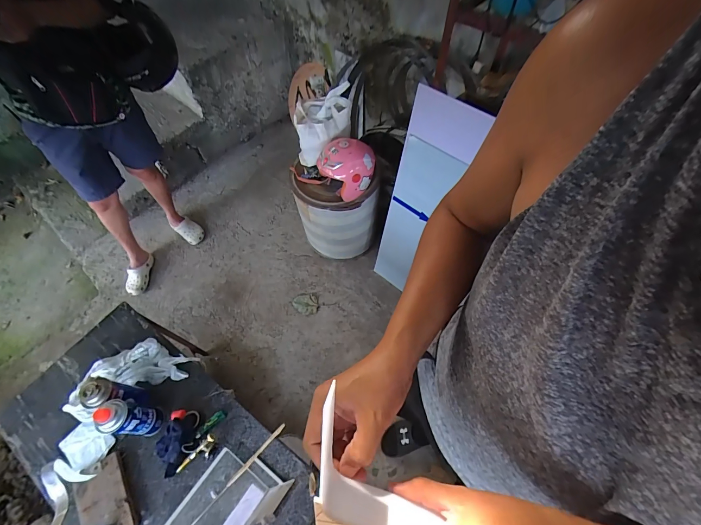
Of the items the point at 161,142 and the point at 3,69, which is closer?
the point at 3,69

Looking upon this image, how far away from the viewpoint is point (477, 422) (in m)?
0.360

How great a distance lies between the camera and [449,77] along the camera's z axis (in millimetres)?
1366

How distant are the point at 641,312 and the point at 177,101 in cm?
218.8

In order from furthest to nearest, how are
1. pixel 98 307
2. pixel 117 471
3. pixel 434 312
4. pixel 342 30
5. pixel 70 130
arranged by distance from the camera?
pixel 342 30 > pixel 98 307 > pixel 70 130 > pixel 117 471 > pixel 434 312

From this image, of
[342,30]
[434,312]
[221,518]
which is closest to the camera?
[434,312]

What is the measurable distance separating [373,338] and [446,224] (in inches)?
44.97

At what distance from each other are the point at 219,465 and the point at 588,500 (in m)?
0.561

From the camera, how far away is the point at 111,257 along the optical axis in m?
1.712

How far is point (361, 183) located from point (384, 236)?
30.1 cm

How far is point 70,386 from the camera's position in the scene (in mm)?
869

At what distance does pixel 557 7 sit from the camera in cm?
68.8

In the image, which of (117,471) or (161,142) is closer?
(117,471)

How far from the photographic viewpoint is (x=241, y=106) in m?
1.849

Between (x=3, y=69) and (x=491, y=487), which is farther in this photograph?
(x=3, y=69)

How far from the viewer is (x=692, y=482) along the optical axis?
20.1cm

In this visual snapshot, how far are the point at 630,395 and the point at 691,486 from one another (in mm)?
56

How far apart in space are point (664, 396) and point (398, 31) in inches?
75.47

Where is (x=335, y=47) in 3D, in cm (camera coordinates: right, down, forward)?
(-7.9, -115.9, 173.5)

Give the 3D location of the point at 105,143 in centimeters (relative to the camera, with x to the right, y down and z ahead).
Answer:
(-91.3, -44.3, 120.0)

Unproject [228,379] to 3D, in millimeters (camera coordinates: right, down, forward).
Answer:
(-524, 504, 1390)

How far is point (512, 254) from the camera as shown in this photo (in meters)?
0.269

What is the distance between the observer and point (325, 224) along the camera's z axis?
140.2 centimetres
